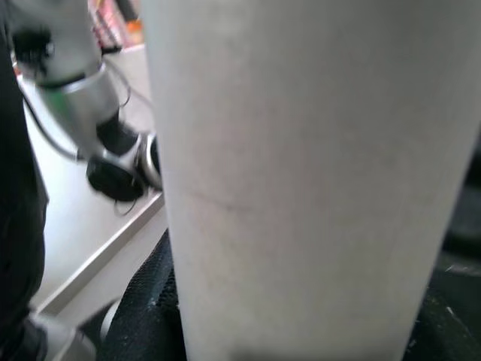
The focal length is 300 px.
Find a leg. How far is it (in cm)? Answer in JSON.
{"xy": [300, 172], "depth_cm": 4.4}
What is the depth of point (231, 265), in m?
0.053
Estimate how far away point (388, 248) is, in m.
0.049
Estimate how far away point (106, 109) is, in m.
0.328
